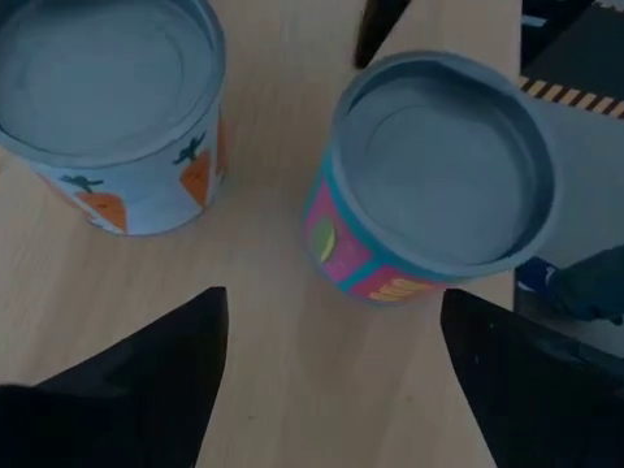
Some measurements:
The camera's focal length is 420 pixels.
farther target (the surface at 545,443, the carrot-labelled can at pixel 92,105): the carrot-labelled can at pixel 92,105
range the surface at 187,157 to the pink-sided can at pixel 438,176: 70 millimeters
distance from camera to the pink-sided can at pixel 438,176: 121 millimeters
